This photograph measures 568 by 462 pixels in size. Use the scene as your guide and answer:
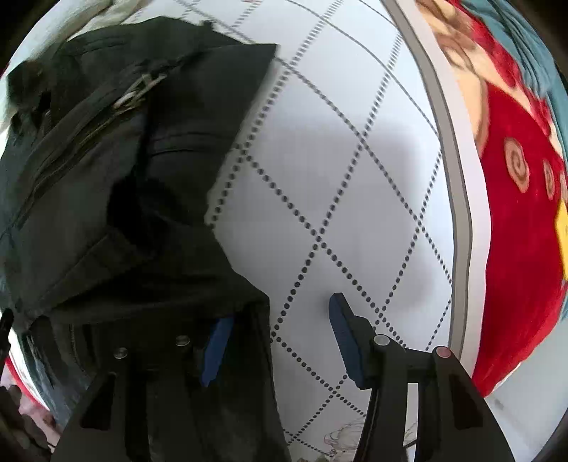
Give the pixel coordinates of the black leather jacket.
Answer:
[106, 198]

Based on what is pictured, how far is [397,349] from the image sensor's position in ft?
0.226

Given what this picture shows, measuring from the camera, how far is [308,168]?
0.413ft

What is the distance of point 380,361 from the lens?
0.068m

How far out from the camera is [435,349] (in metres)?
0.065

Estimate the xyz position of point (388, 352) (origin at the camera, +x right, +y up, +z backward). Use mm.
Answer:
(39, -41, -68)

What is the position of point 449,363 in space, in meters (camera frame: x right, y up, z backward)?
(0.064, -0.046, -0.057)

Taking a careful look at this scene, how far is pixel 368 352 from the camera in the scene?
7.2 centimetres

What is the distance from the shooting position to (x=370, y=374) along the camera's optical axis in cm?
6.3

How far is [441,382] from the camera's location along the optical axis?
4.9cm

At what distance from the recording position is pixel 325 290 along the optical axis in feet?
0.452
